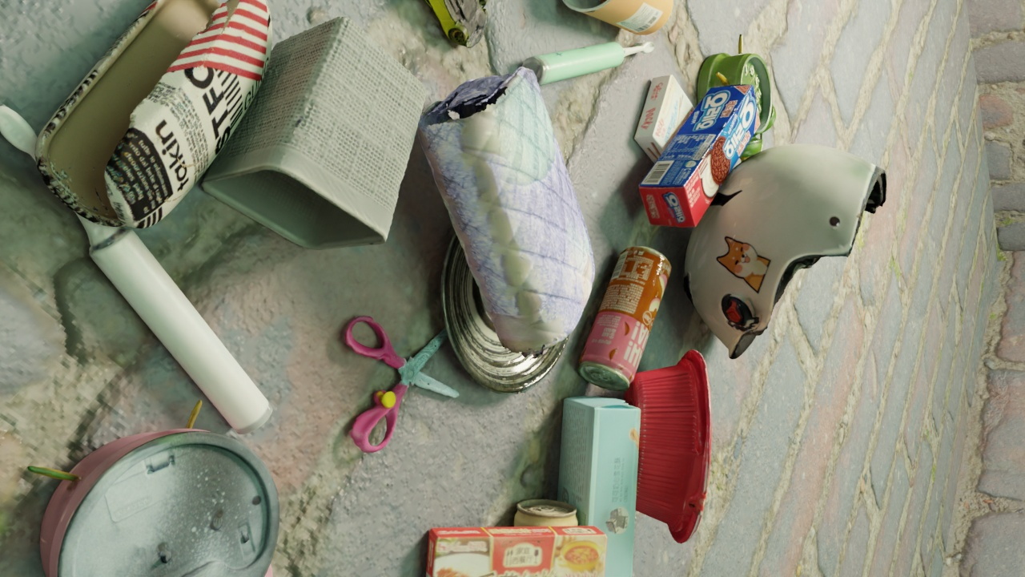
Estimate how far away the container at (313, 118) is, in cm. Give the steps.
Opposite edges: (380, 48), (279, 234)
True size ~ 13.4 cm
Size in pixels = sqrt((380 - 279)**2 + (234 - 48)**2) = 212 px
Focal length ~ 730 px
Depth = focal length * true size / size in pixels = 730 * 13.4 / 212 = 46.1 cm
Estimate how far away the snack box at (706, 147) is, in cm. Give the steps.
Opposite edges: (748, 84), (654, 225)
True size ~ 19.0 cm
Size in pixels = sqrt((748 - 654)**2 + (225 - 84)**2) = 169 px
Depth = focal length * true size / size in pixels = 730 * 19.0 / 169 = 82.1 cm
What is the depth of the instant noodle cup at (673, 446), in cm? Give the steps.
Opposite edges: (664, 367), (682, 543)
True size ~ 18.0 cm
Size in pixels = sqrt((682 - 664)**2 + (543 - 367)**2) = 177 px
Depth = focal length * true size / size in pixels = 730 * 18.0 / 177 = 74.2 cm
